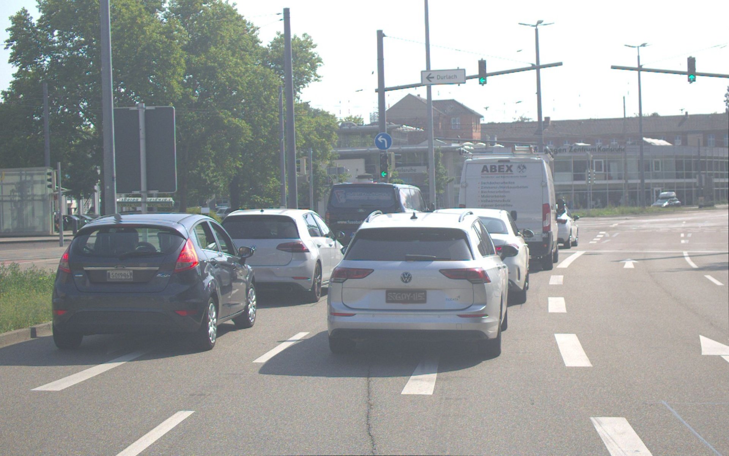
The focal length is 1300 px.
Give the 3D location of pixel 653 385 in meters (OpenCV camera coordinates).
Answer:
(2.48, 1.38, 11.11)

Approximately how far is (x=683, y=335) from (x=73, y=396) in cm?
776

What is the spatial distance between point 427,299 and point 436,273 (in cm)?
29

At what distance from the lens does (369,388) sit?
427 inches

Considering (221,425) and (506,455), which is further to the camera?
(221,425)

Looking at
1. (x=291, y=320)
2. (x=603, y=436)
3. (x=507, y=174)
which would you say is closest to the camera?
(x=603, y=436)

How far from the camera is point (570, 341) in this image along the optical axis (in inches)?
576

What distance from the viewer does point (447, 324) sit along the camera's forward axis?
478 inches

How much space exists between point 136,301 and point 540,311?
7.10 meters

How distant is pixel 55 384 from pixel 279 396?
2118 mm

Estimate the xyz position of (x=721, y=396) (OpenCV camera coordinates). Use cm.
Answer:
(288, 138, 1040)

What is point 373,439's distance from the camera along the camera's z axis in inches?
338

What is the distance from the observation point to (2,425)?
9.06 m

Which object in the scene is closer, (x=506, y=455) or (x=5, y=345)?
(x=506, y=455)

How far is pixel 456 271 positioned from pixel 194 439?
430cm

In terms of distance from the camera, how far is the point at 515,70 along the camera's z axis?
43.5 metres

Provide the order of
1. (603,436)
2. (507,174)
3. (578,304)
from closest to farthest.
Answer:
1. (603,436)
2. (578,304)
3. (507,174)

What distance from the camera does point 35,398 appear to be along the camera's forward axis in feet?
33.8

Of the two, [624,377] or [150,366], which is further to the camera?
[150,366]

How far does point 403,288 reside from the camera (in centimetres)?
1224

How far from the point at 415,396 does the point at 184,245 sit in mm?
4183

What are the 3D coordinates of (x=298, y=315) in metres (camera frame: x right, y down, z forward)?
(-0.87, 1.26, 17.85)

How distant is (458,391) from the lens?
35.1 feet
